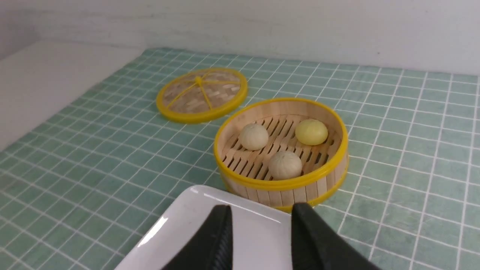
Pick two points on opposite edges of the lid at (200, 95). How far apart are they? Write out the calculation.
Physical size ≈ 21.9 cm
Edge pixels: (156, 103), (246, 88)
Size in the image = √((246 - 156)² + (103 - 88)²) = 91 px
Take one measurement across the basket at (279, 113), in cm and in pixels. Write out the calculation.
Physical size ≈ 20.3 cm
Edge pixels: (220, 171), (347, 137)
Size in the image = √((347 - 220)² + (171 - 137)²) = 131 px
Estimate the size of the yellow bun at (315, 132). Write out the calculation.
Physical size ≈ 5.4 cm
Edge pixels: (295, 132), (327, 132)
Size in the image = 327 - 295 = 32 px
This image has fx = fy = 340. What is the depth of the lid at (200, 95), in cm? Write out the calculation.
Distance = focal length × physical size / size in the image = 340 × 21.9 / 91 = 81.8 cm
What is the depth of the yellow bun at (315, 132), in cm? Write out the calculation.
Distance = focal length × physical size / size in the image = 340 × 5.4 / 32 = 57.4 cm
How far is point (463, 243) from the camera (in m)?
0.434
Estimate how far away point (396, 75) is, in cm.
74.8
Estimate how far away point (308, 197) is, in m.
0.504
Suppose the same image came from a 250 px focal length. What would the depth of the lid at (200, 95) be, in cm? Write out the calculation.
Distance = focal length × physical size / size in the image = 250 × 21.9 / 91 = 60.2 cm
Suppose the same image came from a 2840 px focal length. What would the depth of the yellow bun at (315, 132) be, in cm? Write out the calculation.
Distance = focal length × physical size / size in the image = 2840 × 5.4 / 32 = 479.3 cm
